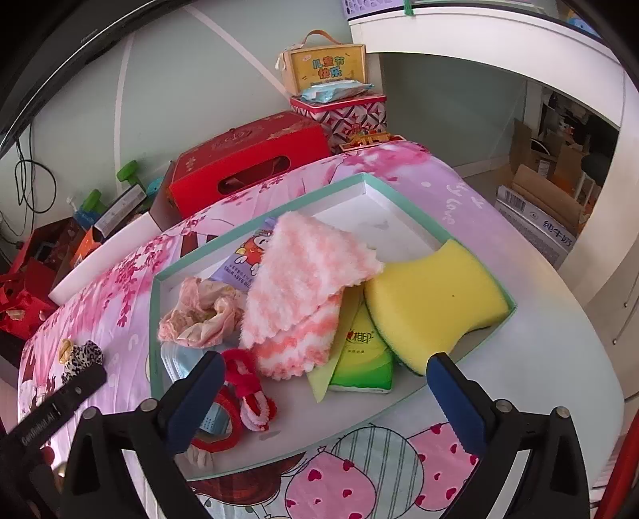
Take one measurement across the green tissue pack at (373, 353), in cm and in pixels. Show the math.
True size ≈ 3.5 cm
Edge pixels: (344, 342), (394, 361)
Apparent size = √((394 - 344)² + (361 - 342)²) = 53 px
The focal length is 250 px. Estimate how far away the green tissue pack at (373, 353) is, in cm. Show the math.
Depth = focal length · true size / apparent size = 250 · 3.5 / 53 = 16.5 cm
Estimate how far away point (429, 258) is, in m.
0.164
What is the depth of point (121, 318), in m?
0.257
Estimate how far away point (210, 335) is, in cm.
15.6
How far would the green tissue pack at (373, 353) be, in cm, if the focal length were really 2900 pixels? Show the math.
Depth = focal length · true size / apparent size = 2900 · 3.5 / 53 = 191.5 cm
